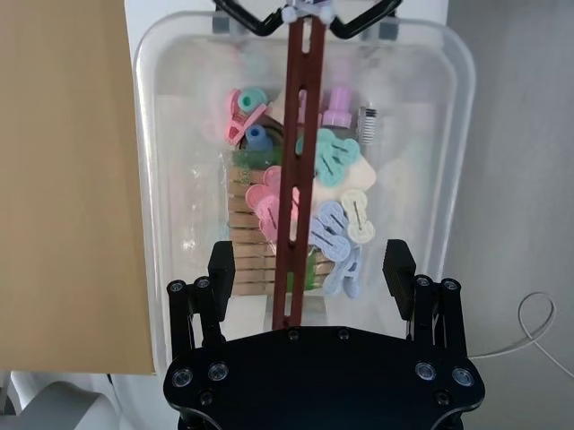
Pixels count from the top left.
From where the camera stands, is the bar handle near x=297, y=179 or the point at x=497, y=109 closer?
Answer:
the bar handle near x=297, y=179
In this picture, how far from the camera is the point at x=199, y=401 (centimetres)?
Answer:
10.1 cm
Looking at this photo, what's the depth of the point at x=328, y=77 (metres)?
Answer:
0.328 m
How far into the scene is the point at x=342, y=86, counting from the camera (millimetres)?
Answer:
335 mm
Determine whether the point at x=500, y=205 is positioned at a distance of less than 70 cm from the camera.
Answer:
no
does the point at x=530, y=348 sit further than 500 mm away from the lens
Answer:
yes
